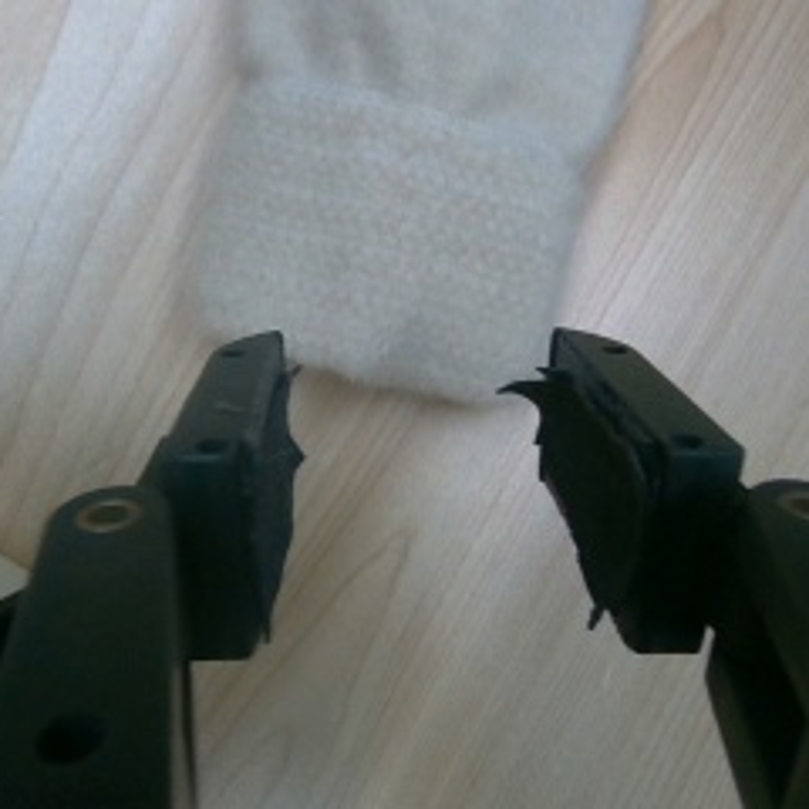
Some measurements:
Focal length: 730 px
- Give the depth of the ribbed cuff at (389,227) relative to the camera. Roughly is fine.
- Approx. 6 in
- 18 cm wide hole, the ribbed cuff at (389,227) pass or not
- Yes
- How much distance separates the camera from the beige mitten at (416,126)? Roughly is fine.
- Approx. 6 in
